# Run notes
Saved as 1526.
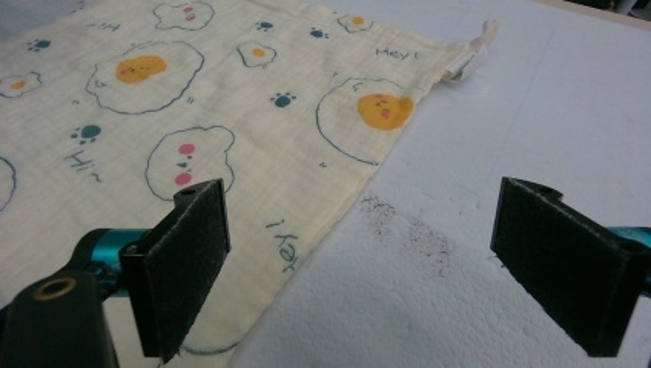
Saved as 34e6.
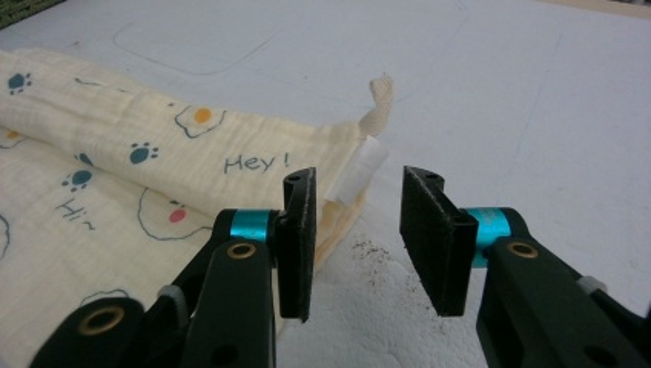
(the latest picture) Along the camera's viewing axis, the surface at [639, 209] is 15.7 centimeters out.
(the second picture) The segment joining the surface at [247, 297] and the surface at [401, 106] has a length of 18.4 centimeters.
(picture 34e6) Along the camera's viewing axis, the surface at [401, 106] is 21.5 centimeters out.
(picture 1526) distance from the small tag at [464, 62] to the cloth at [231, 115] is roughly 17.0 centimeters
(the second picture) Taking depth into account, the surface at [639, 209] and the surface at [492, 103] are 9.3 centimeters apart.
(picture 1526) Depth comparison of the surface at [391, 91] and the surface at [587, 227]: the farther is the surface at [391, 91].
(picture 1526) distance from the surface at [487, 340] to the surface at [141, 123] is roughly 21.2 centimeters
